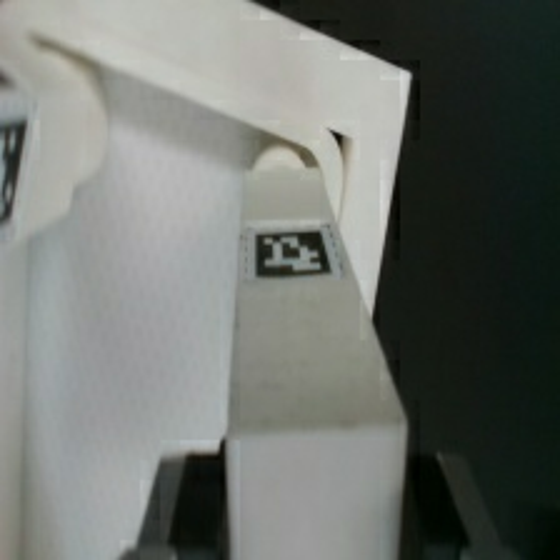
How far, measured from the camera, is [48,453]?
21.9cm

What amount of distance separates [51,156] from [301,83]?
0.098 meters

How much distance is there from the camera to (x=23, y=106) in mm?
123

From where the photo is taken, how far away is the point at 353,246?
18.1cm

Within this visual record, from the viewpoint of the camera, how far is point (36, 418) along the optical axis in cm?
21.5

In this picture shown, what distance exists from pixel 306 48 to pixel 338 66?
0.048 feet

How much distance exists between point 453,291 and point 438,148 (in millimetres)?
45

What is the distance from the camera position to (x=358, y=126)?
6.82 inches

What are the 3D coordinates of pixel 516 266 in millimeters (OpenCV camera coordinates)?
(125, -3, 214)

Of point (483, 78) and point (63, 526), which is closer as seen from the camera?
point (483, 78)

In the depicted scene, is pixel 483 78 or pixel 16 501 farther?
pixel 16 501

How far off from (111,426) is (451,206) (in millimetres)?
195

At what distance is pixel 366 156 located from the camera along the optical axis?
17.5cm

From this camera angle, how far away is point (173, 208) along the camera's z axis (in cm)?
20.2

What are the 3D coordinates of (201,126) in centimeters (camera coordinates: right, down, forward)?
(-4.1, -4.2, 19.7)

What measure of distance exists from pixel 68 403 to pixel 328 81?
16.7 centimetres

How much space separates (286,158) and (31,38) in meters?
0.109

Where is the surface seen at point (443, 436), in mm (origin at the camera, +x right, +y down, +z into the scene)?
(92, 52, 227)

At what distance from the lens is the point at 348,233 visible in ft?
0.590

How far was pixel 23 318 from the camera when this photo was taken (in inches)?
8.05
